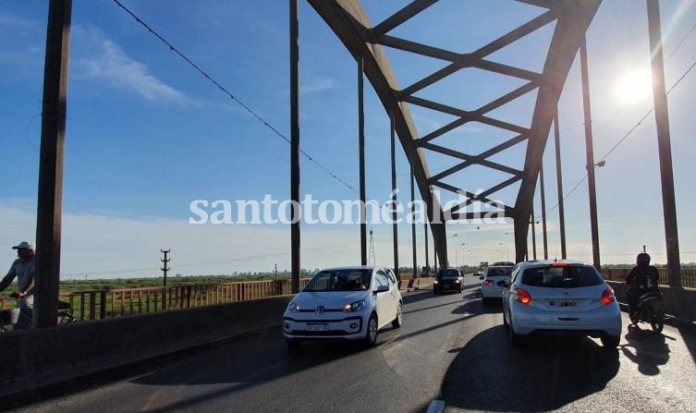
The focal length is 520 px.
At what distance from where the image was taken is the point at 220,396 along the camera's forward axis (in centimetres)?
593

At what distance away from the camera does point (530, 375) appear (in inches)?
267

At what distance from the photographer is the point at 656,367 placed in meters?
7.22

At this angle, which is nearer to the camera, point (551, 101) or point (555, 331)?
point (555, 331)

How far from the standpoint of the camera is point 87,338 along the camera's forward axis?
731 cm

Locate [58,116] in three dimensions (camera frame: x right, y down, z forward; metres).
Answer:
(-4.10, -1.27, 7.31)

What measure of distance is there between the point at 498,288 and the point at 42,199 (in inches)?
656

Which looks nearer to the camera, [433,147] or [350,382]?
[350,382]

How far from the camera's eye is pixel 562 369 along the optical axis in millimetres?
7156

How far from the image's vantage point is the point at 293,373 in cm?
718

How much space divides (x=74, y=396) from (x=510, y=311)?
22.6 ft

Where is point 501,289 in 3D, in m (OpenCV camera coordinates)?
(5.94, 3.22, 19.97)

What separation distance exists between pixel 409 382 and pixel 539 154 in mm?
52500

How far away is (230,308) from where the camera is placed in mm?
11789

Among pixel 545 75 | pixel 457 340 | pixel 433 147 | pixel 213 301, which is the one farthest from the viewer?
pixel 433 147

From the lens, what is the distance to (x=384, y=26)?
111ft

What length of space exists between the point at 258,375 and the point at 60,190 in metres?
3.82

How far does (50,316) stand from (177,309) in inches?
119

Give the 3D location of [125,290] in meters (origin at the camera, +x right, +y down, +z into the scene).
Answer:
(-6.05, 2.29, 14.01)

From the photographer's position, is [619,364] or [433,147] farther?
[433,147]

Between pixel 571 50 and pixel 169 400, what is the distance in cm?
3684

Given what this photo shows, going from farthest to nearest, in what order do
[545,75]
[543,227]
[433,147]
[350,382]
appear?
1. [433,147]
2. [543,227]
3. [545,75]
4. [350,382]

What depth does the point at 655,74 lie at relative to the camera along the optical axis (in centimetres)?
1419
